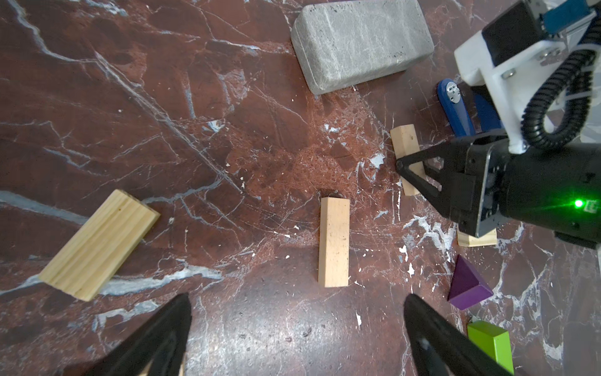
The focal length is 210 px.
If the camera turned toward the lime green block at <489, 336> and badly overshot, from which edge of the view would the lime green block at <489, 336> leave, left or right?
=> Left.
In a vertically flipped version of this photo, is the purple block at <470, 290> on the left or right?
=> Right.
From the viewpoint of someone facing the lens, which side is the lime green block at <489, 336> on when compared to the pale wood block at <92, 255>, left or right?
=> Left.
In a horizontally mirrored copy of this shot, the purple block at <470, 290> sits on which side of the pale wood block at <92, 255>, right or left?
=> Left.
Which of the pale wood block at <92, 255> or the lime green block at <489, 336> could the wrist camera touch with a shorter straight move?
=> The pale wood block.
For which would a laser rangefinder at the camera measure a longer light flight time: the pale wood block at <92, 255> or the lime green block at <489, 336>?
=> The lime green block.
